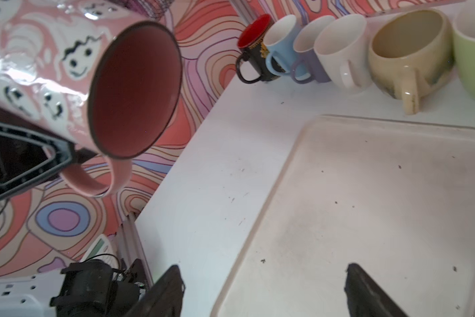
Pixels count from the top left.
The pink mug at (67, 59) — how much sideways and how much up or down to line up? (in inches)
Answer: left by 3.7 inches / up by 2.9 inches
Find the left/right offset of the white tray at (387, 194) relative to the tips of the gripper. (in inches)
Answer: right by 6.6 inches
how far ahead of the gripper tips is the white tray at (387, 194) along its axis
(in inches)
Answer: 6.7 inches
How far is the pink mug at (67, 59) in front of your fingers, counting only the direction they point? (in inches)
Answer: 2.3 inches
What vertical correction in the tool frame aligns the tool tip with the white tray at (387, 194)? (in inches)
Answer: down by 3.6 inches
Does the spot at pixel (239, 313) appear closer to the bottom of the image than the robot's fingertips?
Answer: yes
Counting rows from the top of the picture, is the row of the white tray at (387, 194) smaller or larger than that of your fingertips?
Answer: smaller
